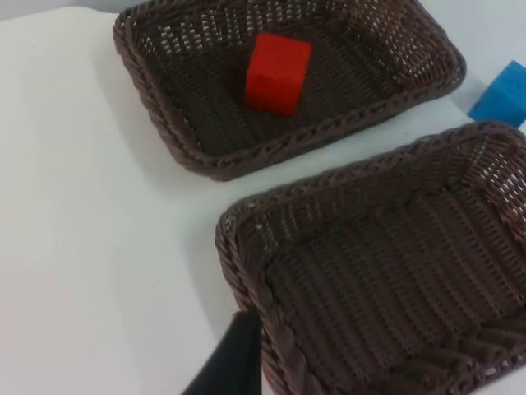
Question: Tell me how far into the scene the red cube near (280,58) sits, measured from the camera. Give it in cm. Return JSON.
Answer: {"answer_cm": 45.2}

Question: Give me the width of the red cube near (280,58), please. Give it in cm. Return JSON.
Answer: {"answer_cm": 4.9}

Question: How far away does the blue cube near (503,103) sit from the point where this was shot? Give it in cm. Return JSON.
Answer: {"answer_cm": 49.5}

